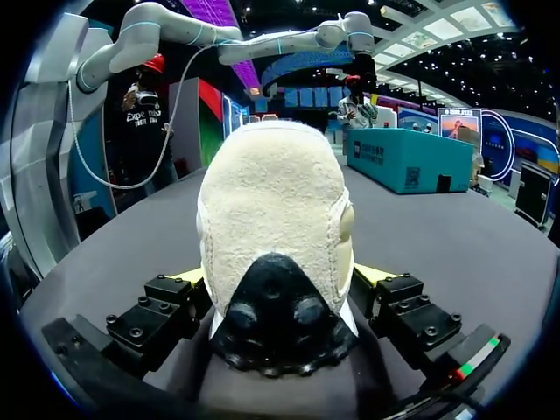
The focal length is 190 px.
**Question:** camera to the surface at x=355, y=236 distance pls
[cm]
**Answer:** around 21.0cm

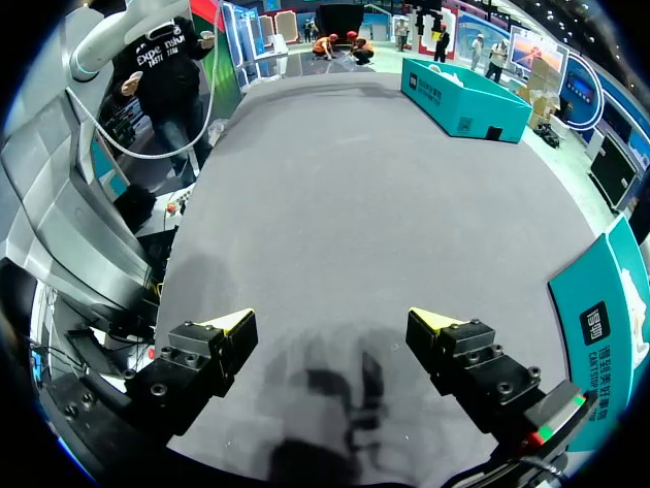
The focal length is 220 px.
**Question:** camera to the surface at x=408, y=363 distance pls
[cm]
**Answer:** around 19.9cm

